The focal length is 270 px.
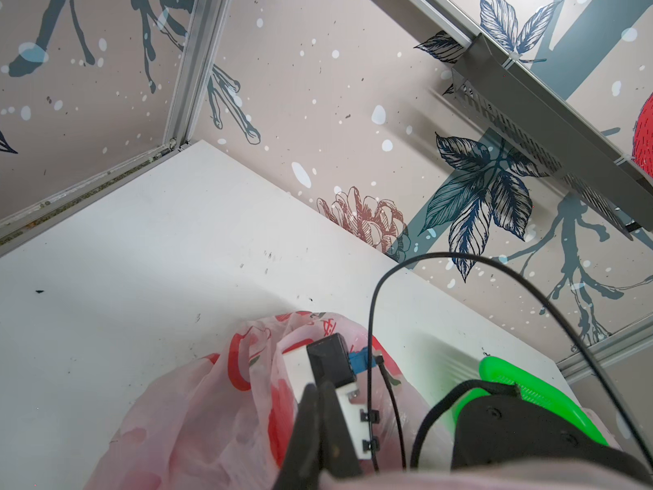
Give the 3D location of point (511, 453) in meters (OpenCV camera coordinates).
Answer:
(0.078, 0.082, 0.121)

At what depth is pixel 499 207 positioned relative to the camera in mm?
643

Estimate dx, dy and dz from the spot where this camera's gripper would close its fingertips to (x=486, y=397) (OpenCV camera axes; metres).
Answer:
(0.087, 0.025, 0.053)

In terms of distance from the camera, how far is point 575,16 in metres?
0.462

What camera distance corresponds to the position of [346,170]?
626 millimetres

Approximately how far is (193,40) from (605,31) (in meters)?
0.708

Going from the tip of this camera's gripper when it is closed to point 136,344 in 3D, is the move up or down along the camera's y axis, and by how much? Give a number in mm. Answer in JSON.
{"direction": "down", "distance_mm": 45}

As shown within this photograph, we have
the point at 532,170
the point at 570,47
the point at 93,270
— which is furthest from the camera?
the point at 532,170

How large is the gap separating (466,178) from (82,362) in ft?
2.256

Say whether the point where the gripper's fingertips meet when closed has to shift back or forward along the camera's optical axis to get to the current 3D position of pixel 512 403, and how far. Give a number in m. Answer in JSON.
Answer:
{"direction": "forward", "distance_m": 0.049}

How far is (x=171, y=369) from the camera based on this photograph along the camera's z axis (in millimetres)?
276

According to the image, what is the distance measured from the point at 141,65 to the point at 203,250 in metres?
0.287

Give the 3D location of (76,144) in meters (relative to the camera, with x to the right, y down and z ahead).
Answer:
(-0.350, -0.132, 0.370)

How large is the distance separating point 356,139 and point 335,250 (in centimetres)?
22.7

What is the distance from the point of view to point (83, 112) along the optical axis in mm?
355

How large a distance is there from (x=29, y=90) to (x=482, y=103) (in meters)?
0.552

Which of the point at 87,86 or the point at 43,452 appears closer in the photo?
the point at 43,452

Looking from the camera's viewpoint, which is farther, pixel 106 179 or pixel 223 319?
pixel 106 179

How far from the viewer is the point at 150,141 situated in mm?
537

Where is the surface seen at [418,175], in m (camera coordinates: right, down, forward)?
(0.204, -0.146, 0.621)

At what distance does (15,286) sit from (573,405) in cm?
78.7

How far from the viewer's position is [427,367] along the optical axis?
0.502 metres

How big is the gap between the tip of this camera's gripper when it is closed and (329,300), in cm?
38.6

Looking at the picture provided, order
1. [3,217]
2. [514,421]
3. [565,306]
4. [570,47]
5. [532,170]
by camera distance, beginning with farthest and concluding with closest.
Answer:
[565,306] > [532,170] > [570,47] > [3,217] > [514,421]

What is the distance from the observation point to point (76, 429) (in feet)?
0.701

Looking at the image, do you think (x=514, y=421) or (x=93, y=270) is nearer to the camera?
(x=514, y=421)

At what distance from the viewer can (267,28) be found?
498 mm
